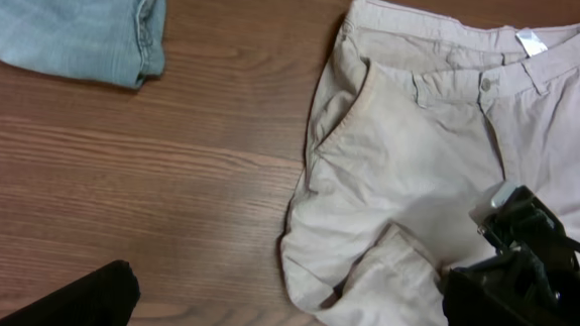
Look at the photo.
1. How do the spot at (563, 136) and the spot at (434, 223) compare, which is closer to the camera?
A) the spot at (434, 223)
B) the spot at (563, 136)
A
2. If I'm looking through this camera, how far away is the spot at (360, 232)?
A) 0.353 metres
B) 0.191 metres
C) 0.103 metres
A
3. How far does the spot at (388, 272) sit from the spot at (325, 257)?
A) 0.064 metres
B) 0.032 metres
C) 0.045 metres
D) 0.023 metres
A
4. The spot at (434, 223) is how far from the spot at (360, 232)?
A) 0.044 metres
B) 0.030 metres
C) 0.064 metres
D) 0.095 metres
D
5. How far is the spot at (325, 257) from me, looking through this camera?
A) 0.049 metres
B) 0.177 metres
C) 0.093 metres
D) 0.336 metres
D
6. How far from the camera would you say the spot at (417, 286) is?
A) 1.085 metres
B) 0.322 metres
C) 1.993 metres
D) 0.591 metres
B
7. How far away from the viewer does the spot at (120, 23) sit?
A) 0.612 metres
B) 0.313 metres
B
